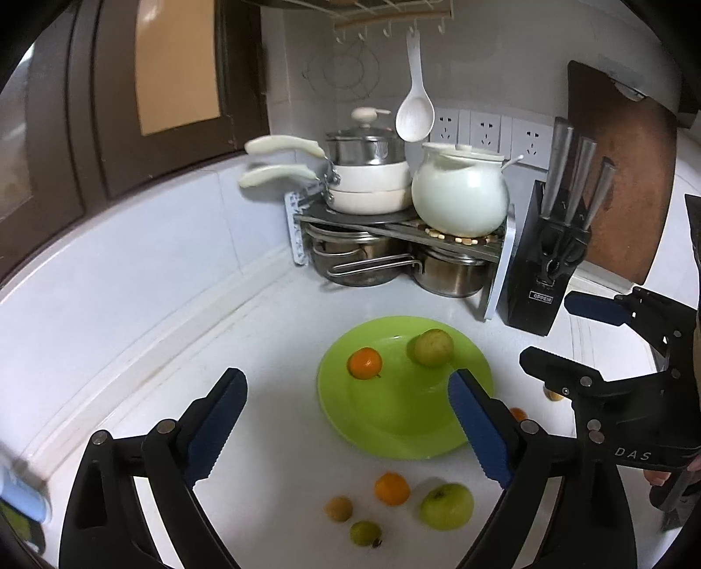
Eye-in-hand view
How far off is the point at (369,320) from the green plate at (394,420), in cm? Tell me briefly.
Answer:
Close to 18.4 centimeters.
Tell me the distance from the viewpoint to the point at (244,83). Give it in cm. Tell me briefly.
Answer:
I'd estimate 37.7 centimeters.
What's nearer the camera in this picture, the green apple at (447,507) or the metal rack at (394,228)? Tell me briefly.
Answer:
The green apple sits closer.
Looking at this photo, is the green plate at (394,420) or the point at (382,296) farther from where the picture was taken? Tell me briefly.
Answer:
The point at (382,296) is further.
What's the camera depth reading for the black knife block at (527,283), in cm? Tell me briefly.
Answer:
Estimated at 34.6 centimeters.
